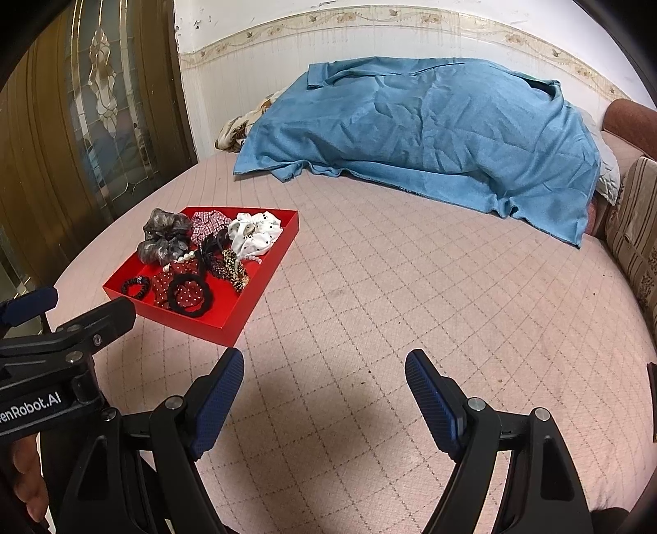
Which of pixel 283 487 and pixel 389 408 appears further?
pixel 389 408

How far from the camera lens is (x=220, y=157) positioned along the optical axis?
75.3 cm

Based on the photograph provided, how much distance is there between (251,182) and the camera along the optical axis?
1.899 feet

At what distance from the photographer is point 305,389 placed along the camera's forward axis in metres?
0.212

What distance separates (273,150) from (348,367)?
608mm

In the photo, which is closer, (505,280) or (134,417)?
(134,417)

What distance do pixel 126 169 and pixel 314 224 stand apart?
985mm

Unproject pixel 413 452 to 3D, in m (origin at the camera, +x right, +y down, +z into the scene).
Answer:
(0.073, 0.136, 0.162)

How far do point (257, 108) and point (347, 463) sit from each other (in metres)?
1.008

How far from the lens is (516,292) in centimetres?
28.7

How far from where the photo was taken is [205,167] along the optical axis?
2.282 ft

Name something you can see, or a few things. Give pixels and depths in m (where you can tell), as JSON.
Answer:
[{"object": "shallow red tray", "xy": [263, 271], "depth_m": 0.298}, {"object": "thick black tie", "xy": [190, 297]}]

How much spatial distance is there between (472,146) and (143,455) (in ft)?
2.434

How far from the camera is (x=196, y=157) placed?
106.9cm

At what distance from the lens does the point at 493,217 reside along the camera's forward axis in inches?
17.00

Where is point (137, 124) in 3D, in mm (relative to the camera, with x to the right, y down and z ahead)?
(-815, -701, 706)

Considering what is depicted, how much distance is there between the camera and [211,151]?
1116mm
